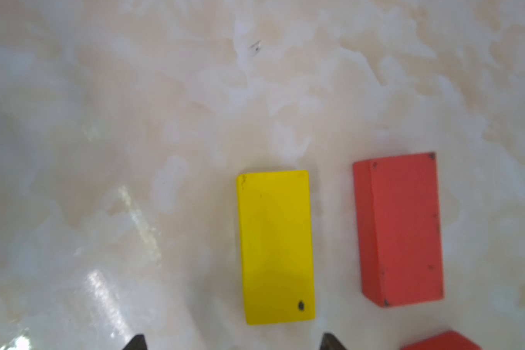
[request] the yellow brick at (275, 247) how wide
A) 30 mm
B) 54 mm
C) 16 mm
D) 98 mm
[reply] A)
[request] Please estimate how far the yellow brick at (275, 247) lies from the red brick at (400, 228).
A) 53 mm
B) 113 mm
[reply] A)
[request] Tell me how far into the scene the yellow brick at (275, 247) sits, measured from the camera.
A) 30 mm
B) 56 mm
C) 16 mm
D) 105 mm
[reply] D)
